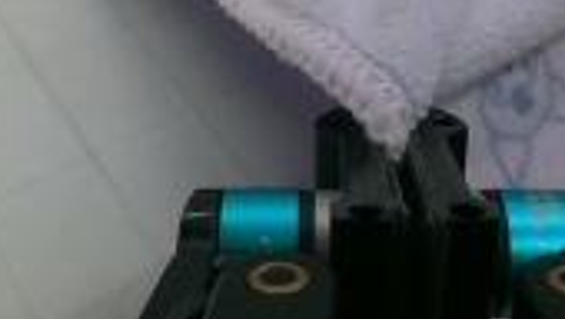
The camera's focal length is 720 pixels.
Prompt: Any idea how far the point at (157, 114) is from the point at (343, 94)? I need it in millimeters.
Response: 45 mm

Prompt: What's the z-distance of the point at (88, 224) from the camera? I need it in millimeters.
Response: 117 mm

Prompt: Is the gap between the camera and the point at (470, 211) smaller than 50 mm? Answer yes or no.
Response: no

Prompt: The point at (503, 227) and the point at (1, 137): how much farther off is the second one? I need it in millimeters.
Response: 42 mm

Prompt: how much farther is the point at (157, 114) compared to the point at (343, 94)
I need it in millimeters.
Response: 33 mm

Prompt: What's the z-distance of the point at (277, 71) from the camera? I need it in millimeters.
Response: 137 mm

